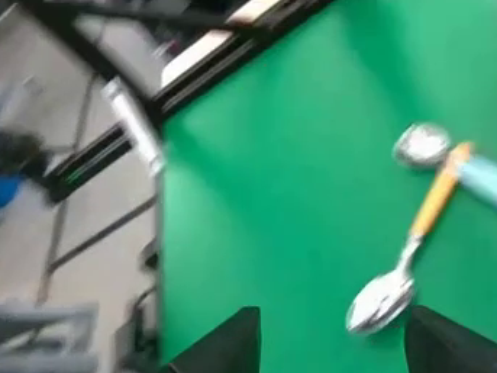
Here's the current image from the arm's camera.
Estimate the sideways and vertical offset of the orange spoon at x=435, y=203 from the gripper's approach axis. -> 11.2 cm to the right, then 4.9 cm down
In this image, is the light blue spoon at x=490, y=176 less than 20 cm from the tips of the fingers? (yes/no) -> no
